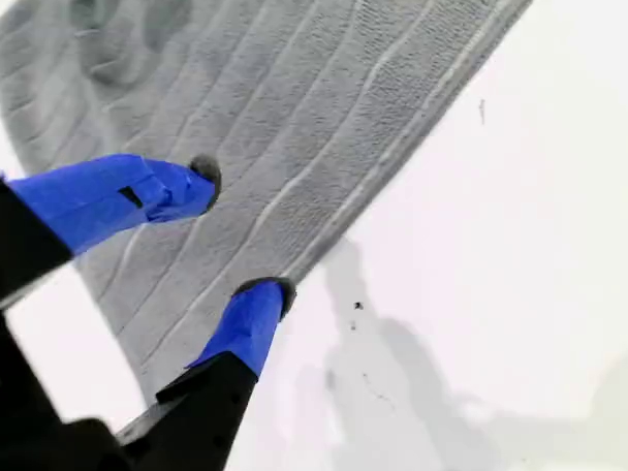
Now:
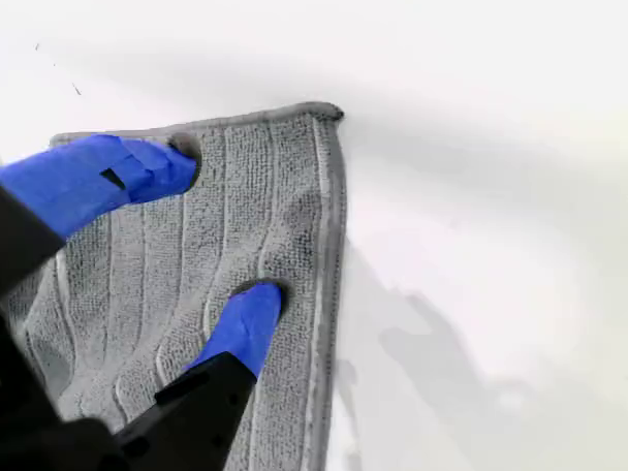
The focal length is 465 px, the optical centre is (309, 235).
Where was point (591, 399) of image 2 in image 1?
out of view
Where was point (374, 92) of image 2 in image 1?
out of view
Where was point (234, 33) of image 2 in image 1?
out of view
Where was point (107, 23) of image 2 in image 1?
out of view
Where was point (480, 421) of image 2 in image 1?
out of view
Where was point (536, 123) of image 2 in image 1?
out of view
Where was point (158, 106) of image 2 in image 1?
out of view
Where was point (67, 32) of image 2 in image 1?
out of view
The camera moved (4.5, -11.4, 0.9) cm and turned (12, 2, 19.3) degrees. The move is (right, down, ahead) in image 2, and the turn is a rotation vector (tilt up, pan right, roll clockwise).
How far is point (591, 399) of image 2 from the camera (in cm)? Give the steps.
Match in image 1: out of view, so can't triangulate
Estimated depth ≈ 13.3 cm
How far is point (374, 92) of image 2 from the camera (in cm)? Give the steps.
Match in image 1: out of view, so can't triangulate
Estimated depth ≈ 15.6 cm
